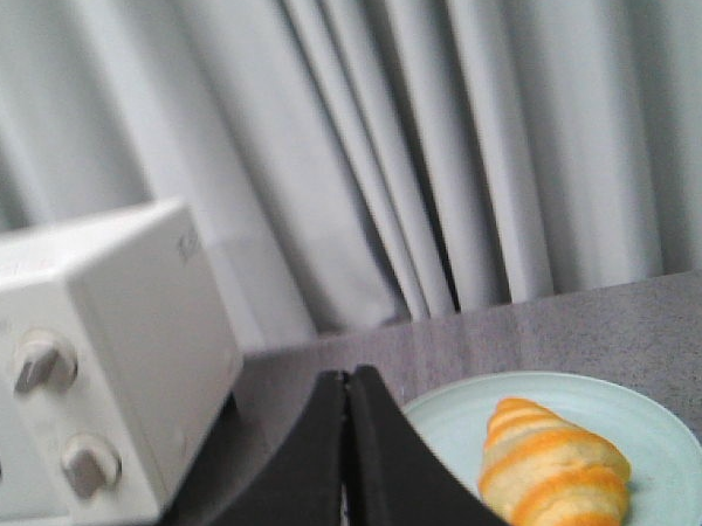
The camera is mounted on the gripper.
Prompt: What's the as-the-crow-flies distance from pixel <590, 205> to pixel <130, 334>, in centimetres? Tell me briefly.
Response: In the real scene, pixel <590, 205> and pixel <130, 334> are separated by 46.4cm, point to point.

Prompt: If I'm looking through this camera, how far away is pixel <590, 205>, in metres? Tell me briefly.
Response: The distance from the camera to pixel <590, 205> is 0.599m.

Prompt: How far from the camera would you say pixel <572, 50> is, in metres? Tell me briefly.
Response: The z-distance from the camera to pixel <572, 50> is 0.554m.

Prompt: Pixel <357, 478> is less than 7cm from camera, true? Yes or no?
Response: no

